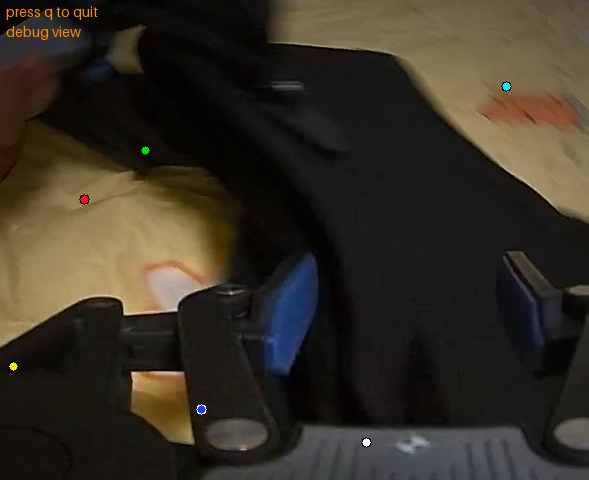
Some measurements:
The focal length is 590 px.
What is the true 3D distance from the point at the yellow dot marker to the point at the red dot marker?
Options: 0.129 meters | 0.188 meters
0.188 meters
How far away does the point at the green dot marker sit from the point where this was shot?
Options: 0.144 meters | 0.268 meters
0.268 meters
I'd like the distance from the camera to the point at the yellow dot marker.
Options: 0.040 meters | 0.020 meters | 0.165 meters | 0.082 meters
0.082 meters
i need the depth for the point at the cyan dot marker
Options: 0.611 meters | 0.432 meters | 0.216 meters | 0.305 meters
0.432 meters
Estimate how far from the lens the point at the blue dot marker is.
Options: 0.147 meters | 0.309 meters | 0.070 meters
0.070 meters
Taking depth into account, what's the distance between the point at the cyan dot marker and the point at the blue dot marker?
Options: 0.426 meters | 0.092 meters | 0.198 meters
0.426 meters
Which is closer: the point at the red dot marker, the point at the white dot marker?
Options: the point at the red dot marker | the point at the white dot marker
the point at the white dot marker
